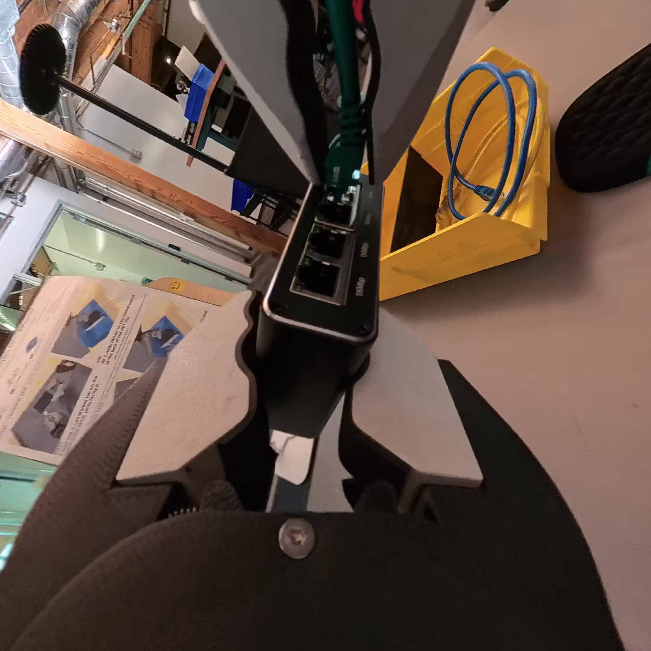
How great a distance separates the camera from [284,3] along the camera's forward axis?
0.071 metres

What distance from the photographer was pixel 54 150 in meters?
2.365

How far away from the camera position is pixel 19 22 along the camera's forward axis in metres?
2.859

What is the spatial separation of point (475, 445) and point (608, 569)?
0.821 feet

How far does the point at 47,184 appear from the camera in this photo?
333.0 centimetres

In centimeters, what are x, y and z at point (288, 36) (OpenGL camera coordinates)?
(-1.0, 7.1, -7.5)

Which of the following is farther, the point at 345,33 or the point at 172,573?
the point at 345,33

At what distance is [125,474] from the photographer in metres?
0.061

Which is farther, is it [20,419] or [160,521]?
[20,419]

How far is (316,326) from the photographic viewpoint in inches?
2.79

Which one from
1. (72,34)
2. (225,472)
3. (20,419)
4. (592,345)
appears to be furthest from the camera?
(72,34)

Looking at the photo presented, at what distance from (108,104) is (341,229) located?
86.56 inches

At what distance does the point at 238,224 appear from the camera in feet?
10.082

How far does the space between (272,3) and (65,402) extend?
21.78 inches

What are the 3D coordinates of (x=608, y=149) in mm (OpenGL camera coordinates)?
(247, 156, -289)

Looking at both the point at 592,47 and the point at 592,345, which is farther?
the point at 592,47

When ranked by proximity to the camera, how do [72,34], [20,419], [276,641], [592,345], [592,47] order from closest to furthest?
[276,641] → [592,345] → [592,47] → [20,419] → [72,34]

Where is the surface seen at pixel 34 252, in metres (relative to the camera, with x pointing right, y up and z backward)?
(-3.181, 0.800, -3.188)

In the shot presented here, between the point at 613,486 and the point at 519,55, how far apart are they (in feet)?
1.781

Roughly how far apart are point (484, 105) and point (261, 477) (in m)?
0.677

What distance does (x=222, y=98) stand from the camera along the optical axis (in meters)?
2.123

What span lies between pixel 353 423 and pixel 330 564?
3.0 centimetres

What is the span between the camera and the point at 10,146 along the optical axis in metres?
2.363
